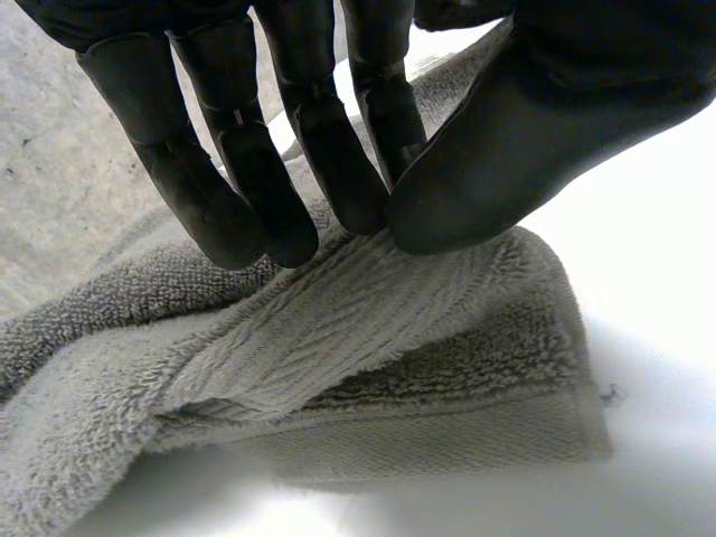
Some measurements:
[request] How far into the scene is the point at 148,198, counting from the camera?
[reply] 0.603m.
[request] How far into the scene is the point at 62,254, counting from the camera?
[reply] 0.533m.
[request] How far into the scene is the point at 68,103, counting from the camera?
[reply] 0.538m.
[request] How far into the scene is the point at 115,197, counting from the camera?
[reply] 0.575m.
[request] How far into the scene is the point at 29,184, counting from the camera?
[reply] 0.510m.
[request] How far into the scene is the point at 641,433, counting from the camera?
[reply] 0.147m.
